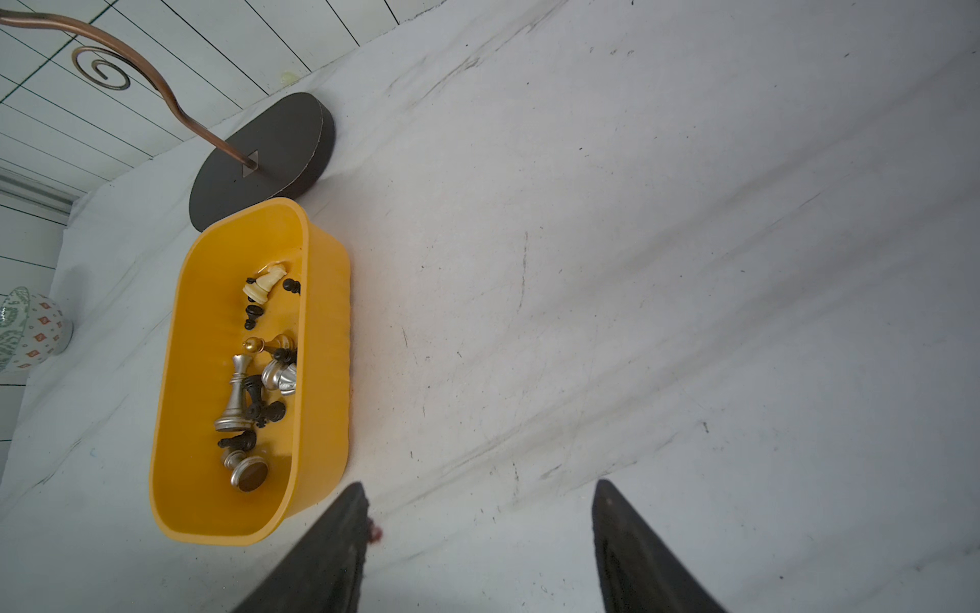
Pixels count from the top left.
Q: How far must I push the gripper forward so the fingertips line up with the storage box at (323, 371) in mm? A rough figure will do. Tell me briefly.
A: Close to 150 mm.
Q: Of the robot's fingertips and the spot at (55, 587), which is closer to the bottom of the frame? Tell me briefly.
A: The spot at (55, 587) is closer to the bottom edge than the robot's fingertips.
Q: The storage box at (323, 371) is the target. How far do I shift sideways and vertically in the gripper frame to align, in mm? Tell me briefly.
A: Move 118 mm to the left and 70 mm down.
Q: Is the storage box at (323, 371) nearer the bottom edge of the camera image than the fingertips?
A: No.
